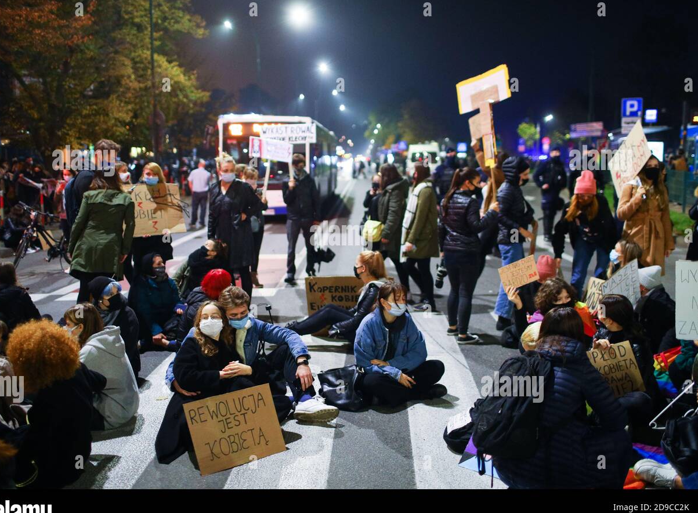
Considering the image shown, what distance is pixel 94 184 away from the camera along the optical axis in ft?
24.8

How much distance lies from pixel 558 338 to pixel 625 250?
354 centimetres

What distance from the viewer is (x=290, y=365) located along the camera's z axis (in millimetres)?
5870

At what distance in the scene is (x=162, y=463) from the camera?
5074 mm

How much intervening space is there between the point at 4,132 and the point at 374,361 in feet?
58.0

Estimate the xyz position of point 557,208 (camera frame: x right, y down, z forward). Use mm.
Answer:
(4627, -1072, 16156)

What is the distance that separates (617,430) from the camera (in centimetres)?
434

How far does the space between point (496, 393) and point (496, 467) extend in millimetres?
475

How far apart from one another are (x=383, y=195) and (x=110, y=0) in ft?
64.3

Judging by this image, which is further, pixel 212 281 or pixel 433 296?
pixel 433 296

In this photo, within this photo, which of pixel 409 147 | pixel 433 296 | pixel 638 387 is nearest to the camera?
pixel 638 387

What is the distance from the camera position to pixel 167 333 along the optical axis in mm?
7936

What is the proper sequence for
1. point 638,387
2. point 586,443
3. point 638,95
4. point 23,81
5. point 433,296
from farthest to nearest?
point 638,95 > point 23,81 > point 433,296 > point 638,387 > point 586,443

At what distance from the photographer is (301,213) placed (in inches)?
470

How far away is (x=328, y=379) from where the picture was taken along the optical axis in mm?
6426

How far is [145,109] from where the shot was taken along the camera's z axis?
3064cm

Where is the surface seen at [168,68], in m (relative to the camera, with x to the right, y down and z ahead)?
(-7.55, -7.86, 30.40)

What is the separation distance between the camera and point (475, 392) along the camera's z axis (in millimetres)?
6579

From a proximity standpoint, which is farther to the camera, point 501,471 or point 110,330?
point 110,330

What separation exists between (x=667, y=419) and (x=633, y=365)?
471 millimetres

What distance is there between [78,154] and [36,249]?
6.85 meters

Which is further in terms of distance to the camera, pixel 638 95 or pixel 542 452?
pixel 638 95

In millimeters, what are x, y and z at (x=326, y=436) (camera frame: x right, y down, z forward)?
(-174, 1386, 5575)
